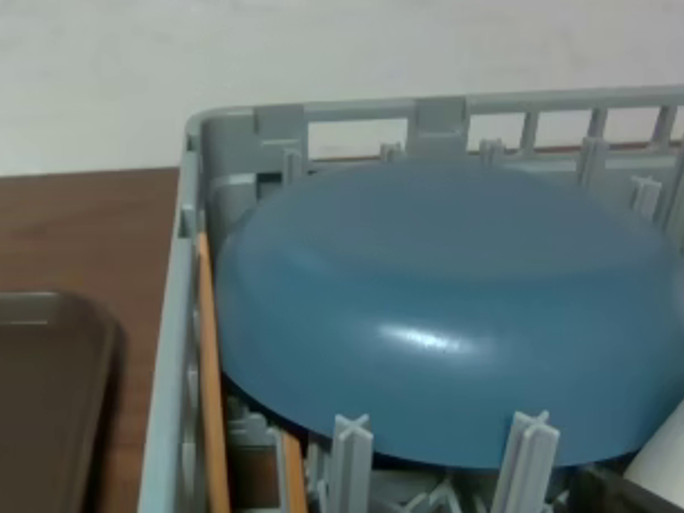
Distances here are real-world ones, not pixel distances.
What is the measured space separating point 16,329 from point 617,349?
0.307m

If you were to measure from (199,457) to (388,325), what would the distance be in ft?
0.252

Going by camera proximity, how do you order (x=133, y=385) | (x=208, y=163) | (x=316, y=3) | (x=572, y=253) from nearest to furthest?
(x=572, y=253), (x=133, y=385), (x=208, y=163), (x=316, y=3)

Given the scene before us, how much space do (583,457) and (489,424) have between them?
0.101 feet

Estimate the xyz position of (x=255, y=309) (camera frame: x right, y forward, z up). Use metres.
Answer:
(-0.033, 0.275, -0.020)

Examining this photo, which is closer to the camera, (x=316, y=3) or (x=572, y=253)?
(x=572, y=253)

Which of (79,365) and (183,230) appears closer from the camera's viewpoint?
(183,230)

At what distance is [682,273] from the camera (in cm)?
30.0

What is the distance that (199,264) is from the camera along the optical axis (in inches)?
11.68

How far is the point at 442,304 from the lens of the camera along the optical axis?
0.253 meters

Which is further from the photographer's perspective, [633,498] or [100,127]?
[100,127]

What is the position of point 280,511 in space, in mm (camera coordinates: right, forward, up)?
(-24, 281, -98)

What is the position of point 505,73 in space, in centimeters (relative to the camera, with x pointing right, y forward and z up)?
(12.5, 62.1, 14.5)

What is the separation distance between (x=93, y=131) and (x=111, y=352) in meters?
0.267

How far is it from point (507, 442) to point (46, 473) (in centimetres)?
19.8

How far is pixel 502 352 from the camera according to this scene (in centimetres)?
24.3

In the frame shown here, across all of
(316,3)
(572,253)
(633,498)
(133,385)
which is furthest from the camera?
(316,3)

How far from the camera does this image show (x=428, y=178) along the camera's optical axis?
345mm

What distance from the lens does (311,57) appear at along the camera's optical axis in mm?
586

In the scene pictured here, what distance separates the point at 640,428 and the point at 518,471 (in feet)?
0.147

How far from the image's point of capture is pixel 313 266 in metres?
0.274

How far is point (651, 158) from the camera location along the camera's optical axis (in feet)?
1.588

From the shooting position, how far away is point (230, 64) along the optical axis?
0.575m
